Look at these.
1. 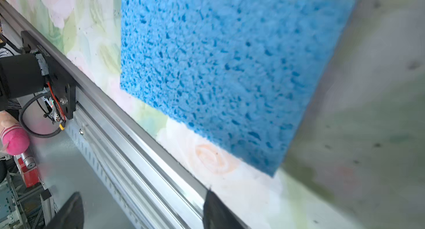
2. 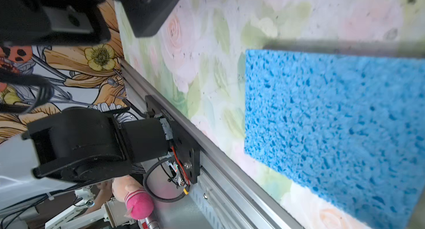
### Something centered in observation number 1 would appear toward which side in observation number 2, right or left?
right

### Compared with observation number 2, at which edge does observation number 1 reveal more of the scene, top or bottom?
bottom

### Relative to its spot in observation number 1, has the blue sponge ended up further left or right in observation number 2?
right

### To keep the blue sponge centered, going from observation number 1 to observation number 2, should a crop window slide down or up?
down

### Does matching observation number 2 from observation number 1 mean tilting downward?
no

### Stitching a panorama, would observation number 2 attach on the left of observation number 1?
yes

